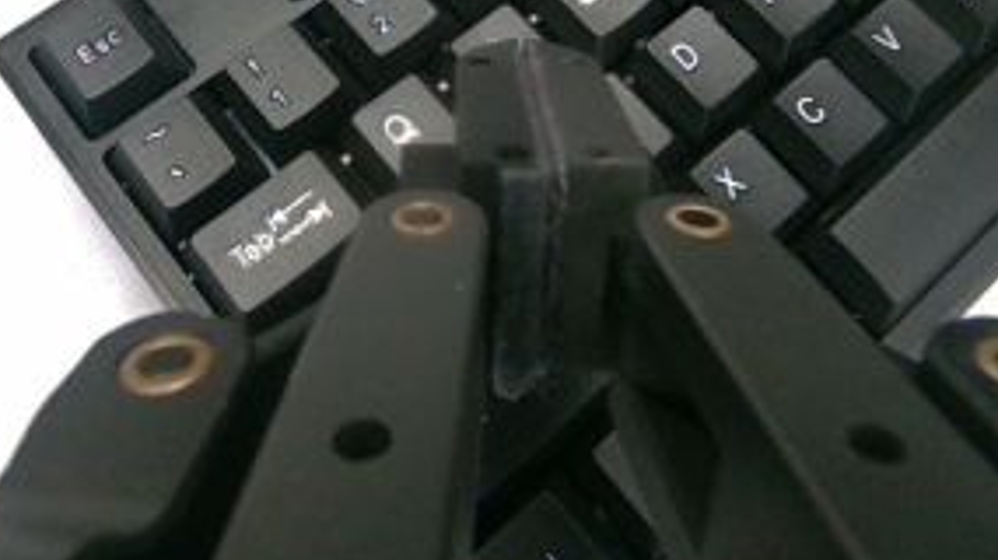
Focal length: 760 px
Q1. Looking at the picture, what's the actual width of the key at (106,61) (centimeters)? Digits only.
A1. 1.8

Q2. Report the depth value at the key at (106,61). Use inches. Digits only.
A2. 4.5

